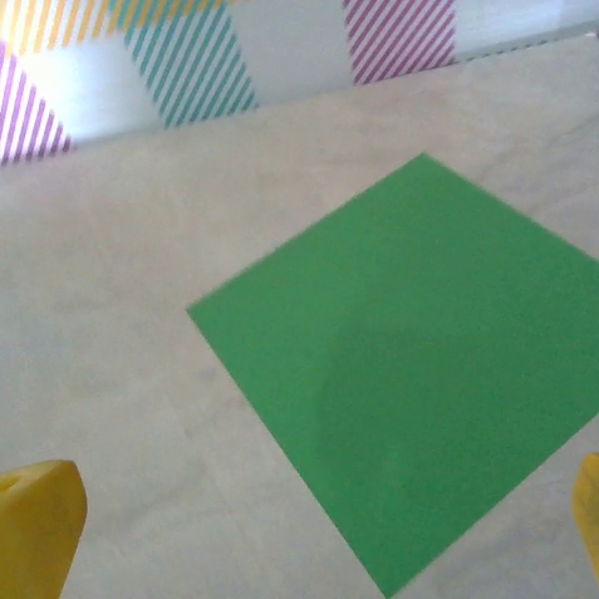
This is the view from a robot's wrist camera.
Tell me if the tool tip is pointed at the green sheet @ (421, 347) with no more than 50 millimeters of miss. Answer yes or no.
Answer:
no
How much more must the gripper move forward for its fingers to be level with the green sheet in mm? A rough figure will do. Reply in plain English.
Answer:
For the fingertips to be even with the green sheet, the arm must advance 156 millimeters.
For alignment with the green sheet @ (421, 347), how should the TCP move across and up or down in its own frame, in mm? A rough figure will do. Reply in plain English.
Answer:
The alignment correction needed for the green sheet @ (421, 347) in the tool frame is 52 millimeters to the right and 66 millimeters down.
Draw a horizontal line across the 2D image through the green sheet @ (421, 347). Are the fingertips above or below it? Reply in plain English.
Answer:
In the 2D image, the fingertips are below the green sheet @ (421, 347).
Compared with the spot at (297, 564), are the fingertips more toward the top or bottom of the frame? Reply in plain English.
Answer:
The fingertips are nearer the top of the frame than the spot at (297, 564).
